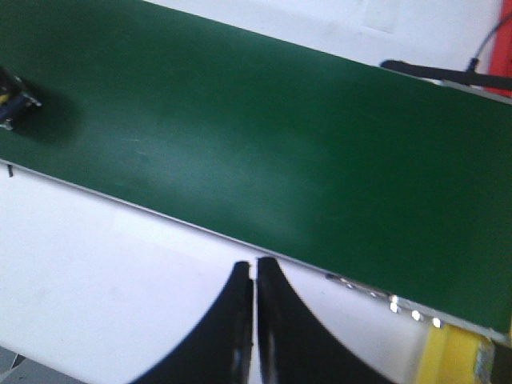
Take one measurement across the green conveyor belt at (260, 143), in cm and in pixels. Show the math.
Real span ≈ 14.7 cm
Opposite edges: (231, 236), (292, 44)
Span in the image = sqrt((292 - 231)^2 + (236 - 44)^2) = 201 px
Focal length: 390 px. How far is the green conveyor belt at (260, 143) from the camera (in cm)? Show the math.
Depth = focal length * real span / span in the image = 390 * 14.7 / 201 = 28.5 cm
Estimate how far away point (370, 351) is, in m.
0.312
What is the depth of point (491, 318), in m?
0.252
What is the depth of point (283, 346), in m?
0.072
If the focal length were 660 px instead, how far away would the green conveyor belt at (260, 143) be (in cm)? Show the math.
Depth = focal length * real span / span in the image = 660 * 14.7 / 201 = 48.3 cm
